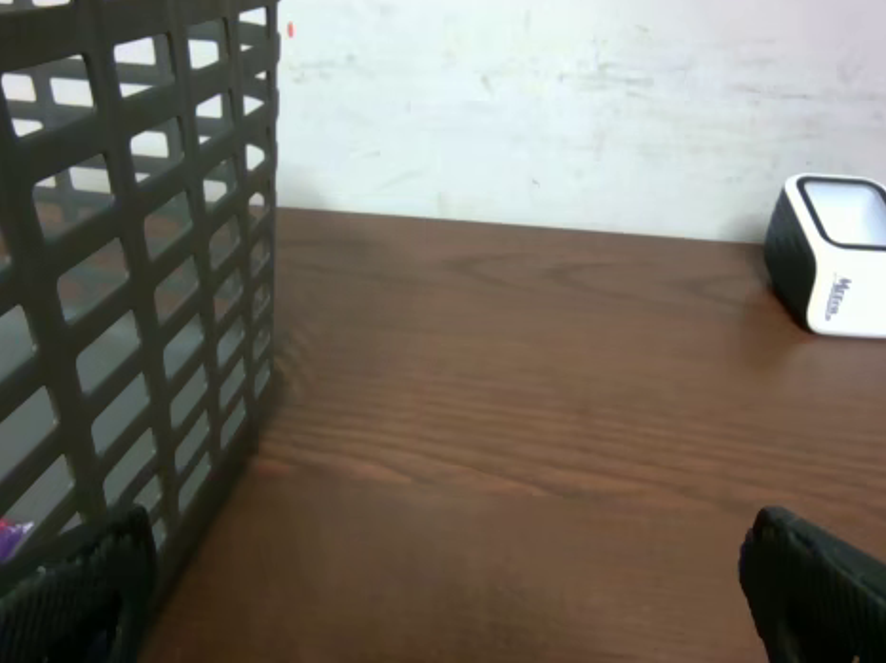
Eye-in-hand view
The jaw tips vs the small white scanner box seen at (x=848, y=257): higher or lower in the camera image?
lower
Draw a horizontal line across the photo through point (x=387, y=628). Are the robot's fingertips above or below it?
above
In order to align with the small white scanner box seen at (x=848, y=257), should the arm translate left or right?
right
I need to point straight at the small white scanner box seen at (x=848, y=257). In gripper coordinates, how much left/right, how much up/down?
28.1 centimeters right / 7.6 centimeters down
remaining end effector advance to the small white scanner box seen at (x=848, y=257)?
33.5 centimeters
